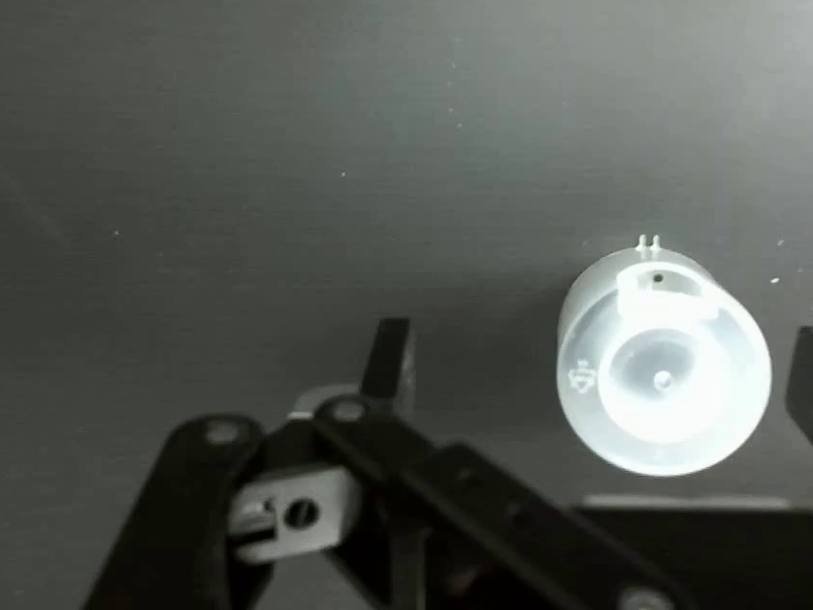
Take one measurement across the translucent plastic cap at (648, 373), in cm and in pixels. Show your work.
Actual size ≈ 5.8 cm
Edge pixels: (584, 441), (726, 291)
Apparent size = sqrt((726 - 584)^2 + (441 - 291)^2) = 207 px
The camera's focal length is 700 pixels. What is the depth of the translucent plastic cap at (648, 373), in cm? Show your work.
Distance from the camera = focal length * actual size / apparent size = 700 * 5.8 / 207 = 19.6 cm
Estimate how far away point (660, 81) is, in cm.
23.4
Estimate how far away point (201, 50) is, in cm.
25.0
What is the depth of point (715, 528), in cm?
9.2
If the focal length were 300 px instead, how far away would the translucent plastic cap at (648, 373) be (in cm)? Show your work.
Distance from the camera = focal length * actual size / apparent size = 300 * 5.8 / 207 = 8.4 cm
